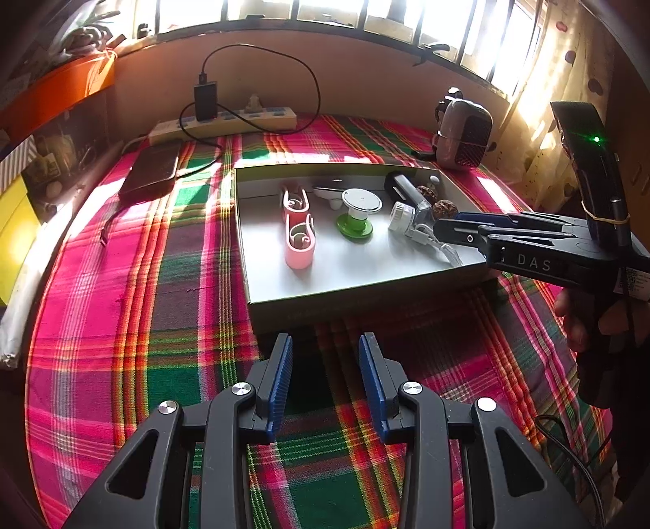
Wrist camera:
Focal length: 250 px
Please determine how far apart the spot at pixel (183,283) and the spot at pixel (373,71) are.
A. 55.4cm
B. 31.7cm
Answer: A
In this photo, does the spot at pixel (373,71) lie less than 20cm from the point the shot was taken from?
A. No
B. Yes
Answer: A
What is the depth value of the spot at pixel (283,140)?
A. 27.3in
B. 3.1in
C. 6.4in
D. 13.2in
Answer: D
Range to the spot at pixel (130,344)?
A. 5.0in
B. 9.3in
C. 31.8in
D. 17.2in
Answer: A
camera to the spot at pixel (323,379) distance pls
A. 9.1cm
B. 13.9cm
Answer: B
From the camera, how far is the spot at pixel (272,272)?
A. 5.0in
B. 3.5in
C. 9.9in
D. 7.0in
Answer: D
